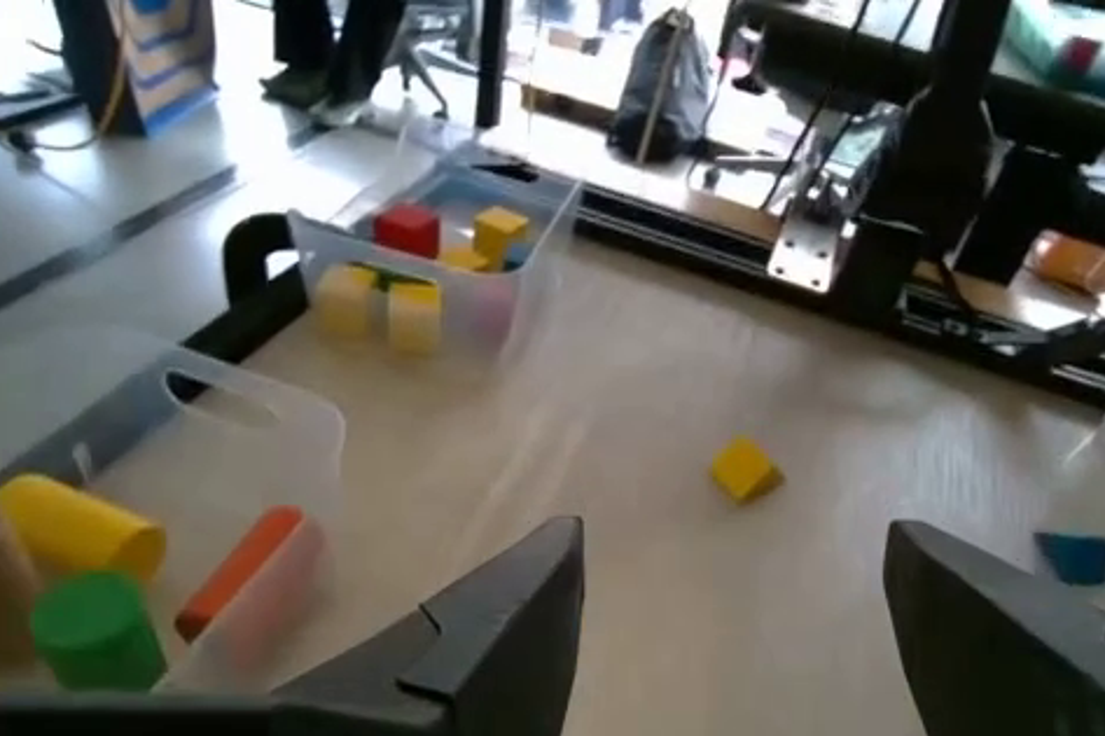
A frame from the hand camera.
To approach the green cylinder at (92, 632), should a gripper at the image's centre head left or right in the picture?
[A] right
[B] left
Answer: [B] left
Looking through the back of a transparency of this image, is the green cylinder at (92, 632) on the left or right of the small yellow cube at (746, 475)?
[A] left
[B] right
Answer: [B] right
In 'the green cylinder at (92, 632) is ___ the camera than the small yellow cube at (746, 475)', which phrase, farther from or closer to, would make the sentence wrong?
[A] closer to
[B] farther from
Answer: [B] farther from
Which of the small yellow cube at (746, 475) or the red block at (407, 230) sits with a smaller gap to the image's lower border?
[A] the red block
[B] the small yellow cube
Answer: [B] the small yellow cube
Leave the rightmost of the two items and take the other. Which one gets taken, the yellow cylinder at (68, 524) or the red block at (407, 230)?
[A] the yellow cylinder
[B] the red block
Answer: [A] the yellow cylinder
